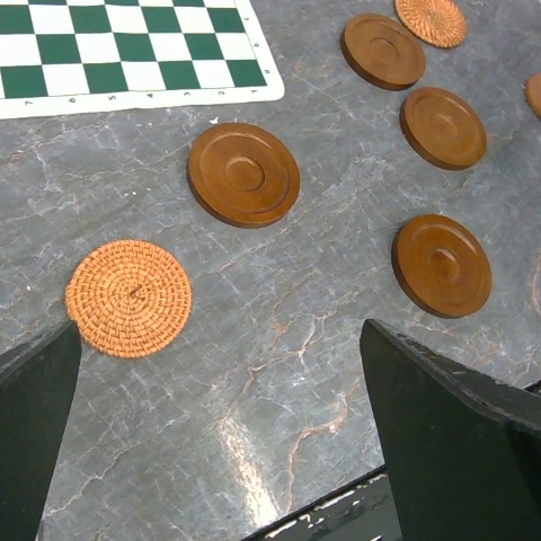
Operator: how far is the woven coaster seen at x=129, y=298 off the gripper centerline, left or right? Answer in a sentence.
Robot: The left/right displacement of the woven coaster seen at x=129, y=298 relative to the tool tip is 75 mm to the left.
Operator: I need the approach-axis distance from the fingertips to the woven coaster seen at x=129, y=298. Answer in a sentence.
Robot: Along the gripper's pointing direction, the woven coaster seen at x=129, y=298 lies ahead of the fingertips by 151 mm.
